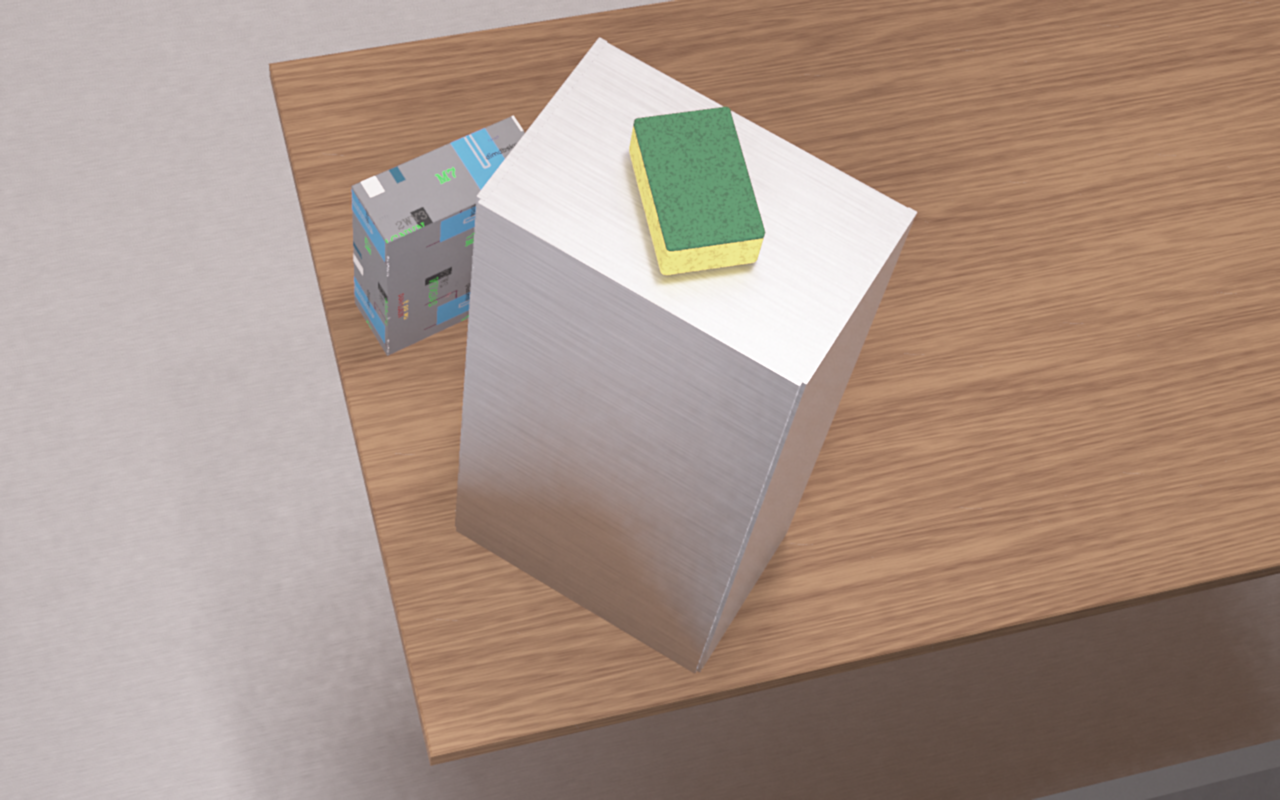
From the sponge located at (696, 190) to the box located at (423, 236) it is 1.6 feet.
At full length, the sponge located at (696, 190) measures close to 0.4 feet.
